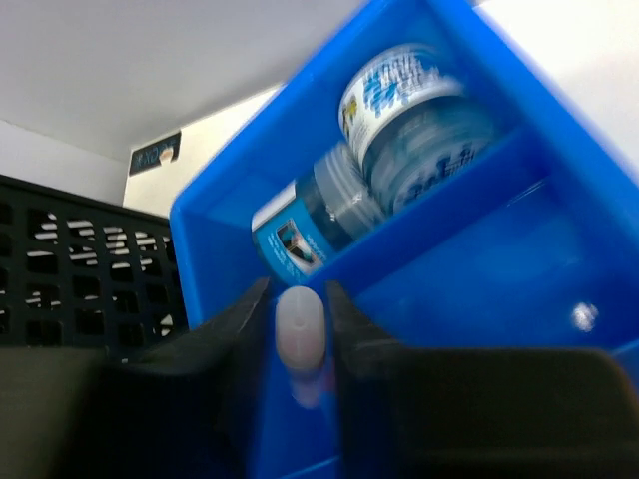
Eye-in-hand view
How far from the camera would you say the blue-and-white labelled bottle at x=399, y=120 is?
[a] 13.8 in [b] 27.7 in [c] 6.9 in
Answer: c
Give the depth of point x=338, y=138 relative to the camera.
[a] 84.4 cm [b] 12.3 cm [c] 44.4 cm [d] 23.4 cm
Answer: d
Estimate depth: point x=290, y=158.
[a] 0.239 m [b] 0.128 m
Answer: a
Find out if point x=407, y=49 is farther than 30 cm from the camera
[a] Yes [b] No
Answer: b
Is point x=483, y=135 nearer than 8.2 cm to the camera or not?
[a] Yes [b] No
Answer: b
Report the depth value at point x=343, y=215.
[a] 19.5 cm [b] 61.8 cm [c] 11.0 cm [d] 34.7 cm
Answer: a
